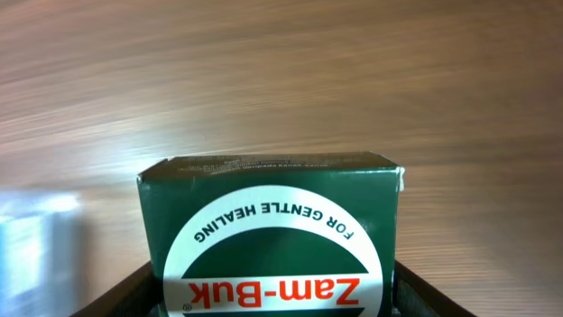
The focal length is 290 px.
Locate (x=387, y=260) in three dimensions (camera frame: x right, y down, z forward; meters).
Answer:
(0.028, 0.026, 0.076)

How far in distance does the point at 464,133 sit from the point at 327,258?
0.19 meters

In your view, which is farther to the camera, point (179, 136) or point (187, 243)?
point (179, 136)

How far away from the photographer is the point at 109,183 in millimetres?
288

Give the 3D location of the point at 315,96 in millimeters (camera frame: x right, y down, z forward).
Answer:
(28, -52, 243)

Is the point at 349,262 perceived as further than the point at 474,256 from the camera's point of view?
No

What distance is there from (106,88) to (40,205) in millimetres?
146

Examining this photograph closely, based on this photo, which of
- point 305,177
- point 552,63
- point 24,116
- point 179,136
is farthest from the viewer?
point 24,116

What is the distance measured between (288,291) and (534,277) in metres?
0.22

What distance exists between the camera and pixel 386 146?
228 mm

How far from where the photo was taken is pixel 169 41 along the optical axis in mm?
280

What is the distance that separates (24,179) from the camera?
1.035ft

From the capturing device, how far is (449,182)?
215 mm

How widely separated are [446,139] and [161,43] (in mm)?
267

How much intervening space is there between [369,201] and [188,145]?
224mm

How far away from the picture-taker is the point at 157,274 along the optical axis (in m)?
0.07

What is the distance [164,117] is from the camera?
0.28 meters

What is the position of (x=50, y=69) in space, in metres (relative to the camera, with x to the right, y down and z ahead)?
(-0.250, -0.096, 0.315)

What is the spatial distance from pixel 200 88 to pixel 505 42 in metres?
0.25

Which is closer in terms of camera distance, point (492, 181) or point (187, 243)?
point (187, 243)

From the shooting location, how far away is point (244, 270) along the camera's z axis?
7.6cm

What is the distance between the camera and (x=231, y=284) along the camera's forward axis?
0.08m

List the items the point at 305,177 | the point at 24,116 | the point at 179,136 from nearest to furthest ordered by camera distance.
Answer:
the point at 305,177, the point at 179,136, the point at 24,116
